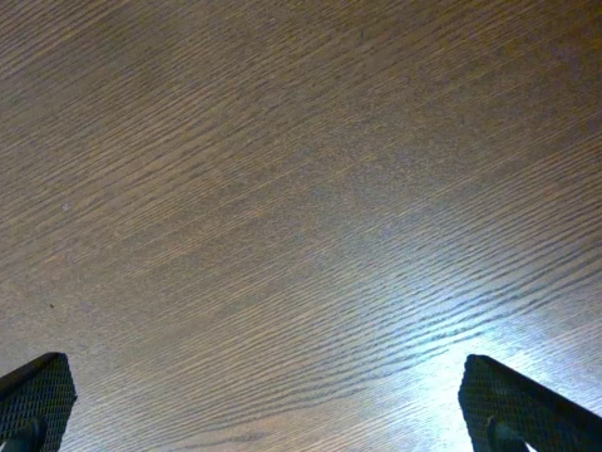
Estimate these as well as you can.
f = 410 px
1. Where along the depth axis is the spot at pixel (539, 220), counting from the camera, in mm?
The estimated depth of the spot at pixel (539, 220) from the camera is 253 mm.
2. Please report the distance between the lens and the spot at pixel (507, 210). In mm, please.
The distance from the camera to the spot at pixel (507, 210) is 250 mm.
3. So how far is the spot at pixel (507, 210) from the spot at pixel (539, 220), in mm?
The distance of the spot at pixel (507, 210) from the spot at pixel (539, 220) is about 21 mm.
